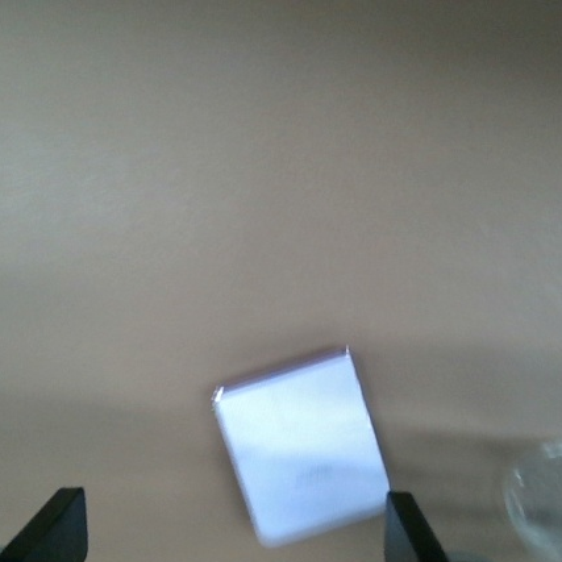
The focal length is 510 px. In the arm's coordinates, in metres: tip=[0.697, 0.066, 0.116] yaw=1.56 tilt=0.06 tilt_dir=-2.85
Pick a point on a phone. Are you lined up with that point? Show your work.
Phone: pixel (302, 445)
Spot straight below the gripper: (256, 421)
Error right in the image ≈ 0.024 m
Error up in the image ≈ -0.014 m
Image right, in the arm's axes = (cos(yaw), sin(yaw)) = (cos(1.56), sin(1.56)) = (0.011, 1.000)
Image up, in the arm's axes = (-sin(yaw), cos(yaw)) = (-1.000, 0.011)
Move = error right · image right + error up · image up = 0.024 · (0.011, 1.000) + (-0.014) · (-1.000, 0.011) = (0.014, 0.024) m
New position = tip + move = (0.697, 0.066) + (0.014, 0.024) = (0.711, 0.090) m
Length of the move = √(0.014² + 0.024²) = 0.028 m
Lined up (within 0.02 m)? 0.028 ≥ 0.02, so no
